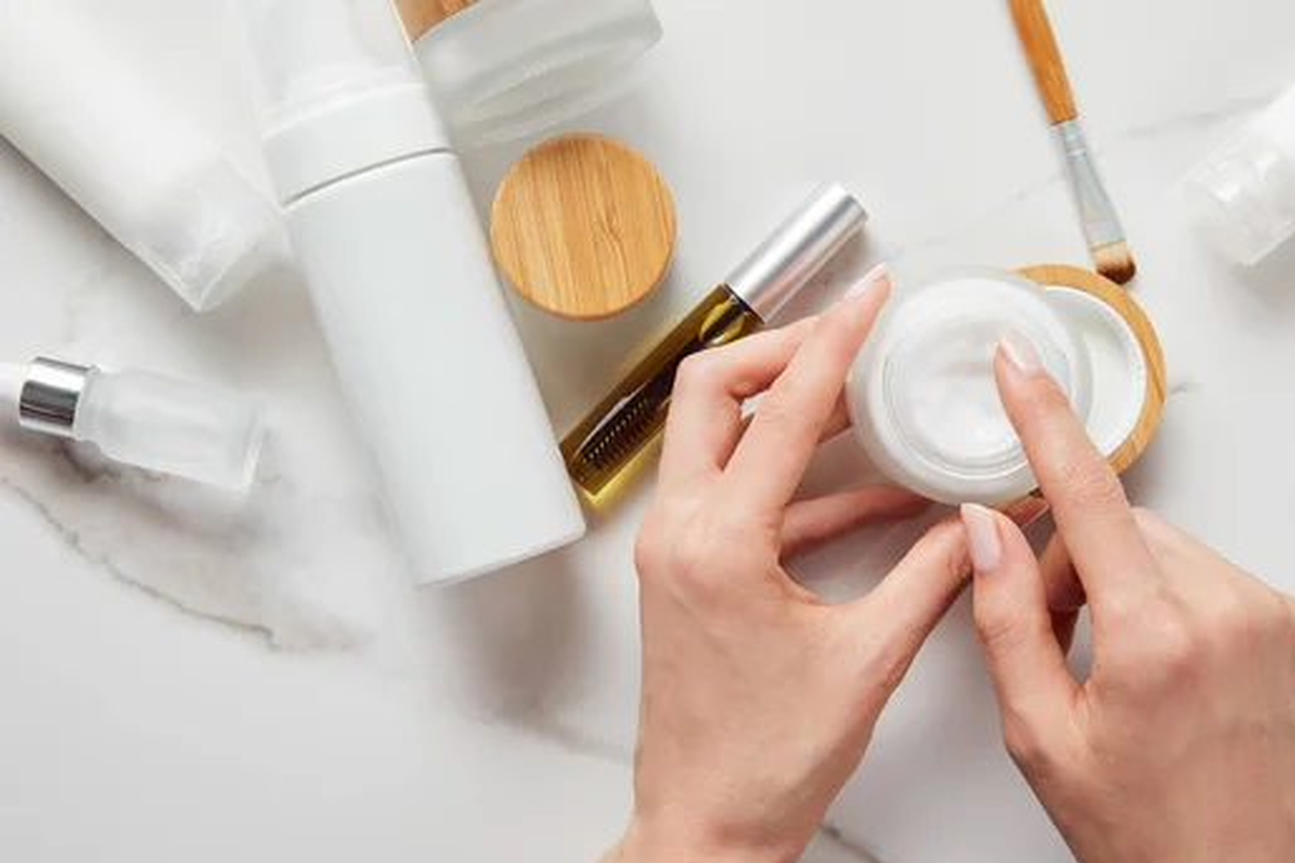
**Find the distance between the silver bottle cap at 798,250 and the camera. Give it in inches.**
20.1 in

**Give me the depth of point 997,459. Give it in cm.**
46.9 cm

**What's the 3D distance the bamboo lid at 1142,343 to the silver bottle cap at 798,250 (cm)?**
8.9 cm

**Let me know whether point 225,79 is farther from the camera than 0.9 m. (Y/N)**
N

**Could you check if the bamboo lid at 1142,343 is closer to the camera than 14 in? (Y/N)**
N

